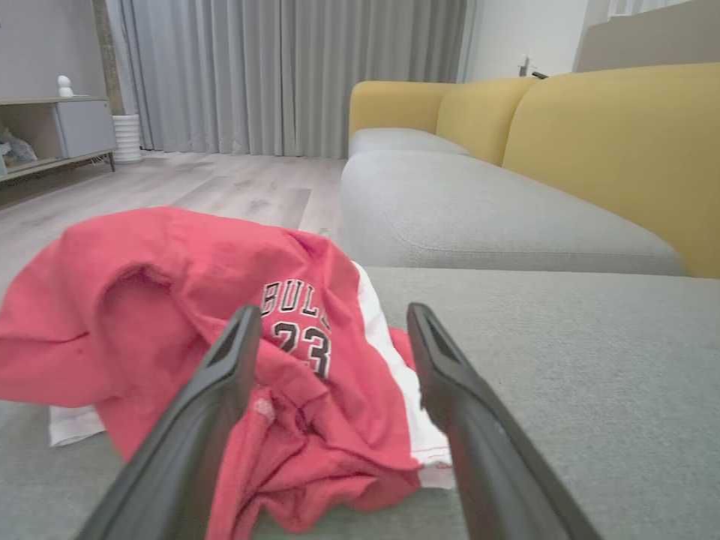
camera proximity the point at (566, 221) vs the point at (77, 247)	point at (77, 247)
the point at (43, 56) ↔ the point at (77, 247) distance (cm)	306
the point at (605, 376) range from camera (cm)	26
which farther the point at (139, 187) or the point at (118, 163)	point at (118, 163)
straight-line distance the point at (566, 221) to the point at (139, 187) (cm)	228
